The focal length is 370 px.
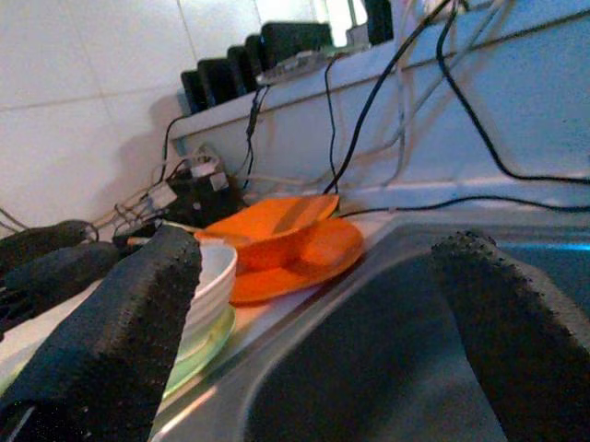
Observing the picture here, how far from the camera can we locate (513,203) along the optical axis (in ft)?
1.461

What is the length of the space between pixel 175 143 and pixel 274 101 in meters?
0.391

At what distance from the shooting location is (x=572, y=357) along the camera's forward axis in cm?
5.9

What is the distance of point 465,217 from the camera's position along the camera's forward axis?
1.528 ft

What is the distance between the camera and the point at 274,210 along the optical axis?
57.5 centimetres

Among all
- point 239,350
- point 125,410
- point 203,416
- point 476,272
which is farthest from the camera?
point 239,350

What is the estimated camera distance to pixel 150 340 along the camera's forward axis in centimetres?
6.9

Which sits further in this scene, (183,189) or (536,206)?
(183,189)

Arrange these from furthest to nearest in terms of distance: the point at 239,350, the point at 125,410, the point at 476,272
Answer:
the point at 239,350, the point at 476,272, the point at 125,410

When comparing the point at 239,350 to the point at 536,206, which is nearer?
the point at 239,350

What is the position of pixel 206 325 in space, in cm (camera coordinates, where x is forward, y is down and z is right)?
(30.8, 9.0, -7.5)

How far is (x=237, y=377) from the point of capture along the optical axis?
29.5 cm

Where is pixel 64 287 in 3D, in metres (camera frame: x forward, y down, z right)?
(0.323, 0.062, -0.203)

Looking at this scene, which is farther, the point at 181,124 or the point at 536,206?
the point at 181,124

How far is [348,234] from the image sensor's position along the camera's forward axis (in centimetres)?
48.7

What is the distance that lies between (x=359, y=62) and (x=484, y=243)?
473mm

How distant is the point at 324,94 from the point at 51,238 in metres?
0.434

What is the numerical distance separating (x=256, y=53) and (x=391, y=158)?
0.359m

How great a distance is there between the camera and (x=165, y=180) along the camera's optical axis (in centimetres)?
80.8

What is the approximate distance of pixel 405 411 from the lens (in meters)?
0.411

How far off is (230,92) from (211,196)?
24.4 centimetres

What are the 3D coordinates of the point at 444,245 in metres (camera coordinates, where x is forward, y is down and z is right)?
(0.094, 0.007, 0.038)

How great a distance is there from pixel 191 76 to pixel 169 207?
1.042ft
